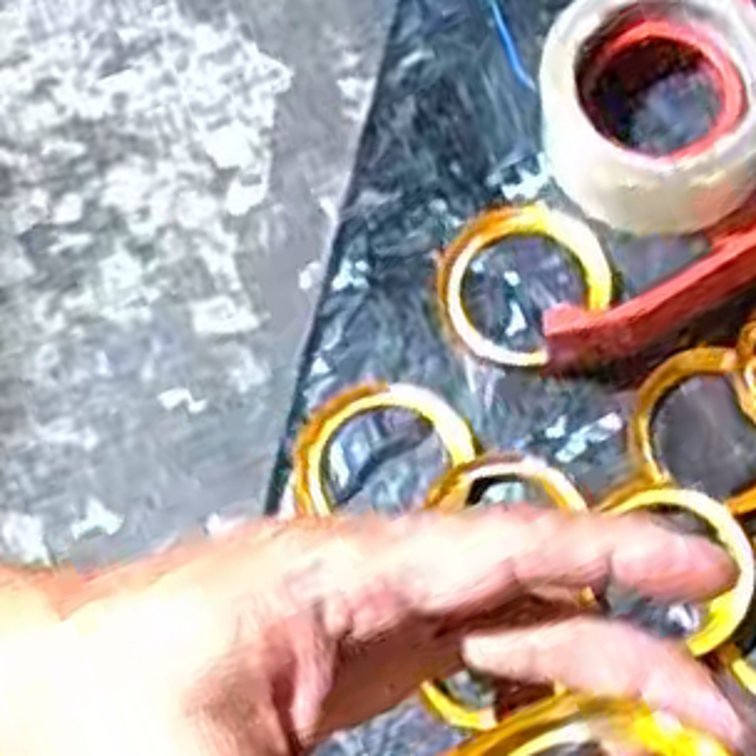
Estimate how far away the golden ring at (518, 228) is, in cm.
68.0
